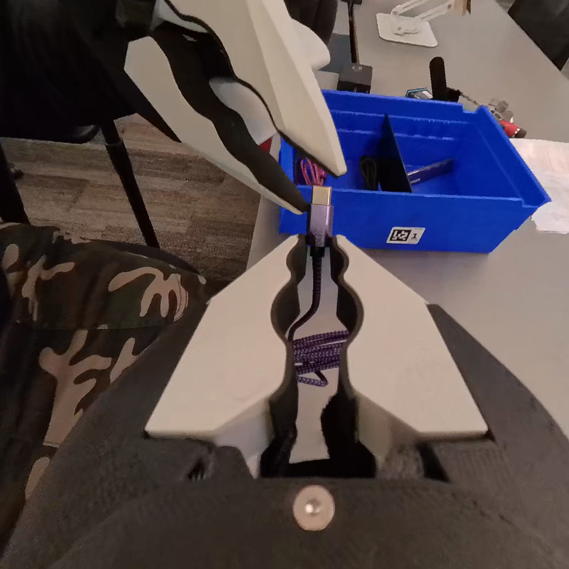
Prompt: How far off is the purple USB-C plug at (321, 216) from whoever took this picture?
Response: about 0.141 m

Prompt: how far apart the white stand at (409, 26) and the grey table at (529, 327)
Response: about 0.945 m

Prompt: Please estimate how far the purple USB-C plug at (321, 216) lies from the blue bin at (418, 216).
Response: about 0.267 m

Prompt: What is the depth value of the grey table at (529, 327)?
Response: about 0.367 m

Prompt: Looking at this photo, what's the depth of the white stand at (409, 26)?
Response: about 0.901 m

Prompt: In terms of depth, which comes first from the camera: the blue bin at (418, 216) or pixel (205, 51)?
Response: pixel (205, 51)

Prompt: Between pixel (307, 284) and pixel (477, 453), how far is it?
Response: about 0.334 m

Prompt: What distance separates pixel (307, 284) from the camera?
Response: about 0.391 m

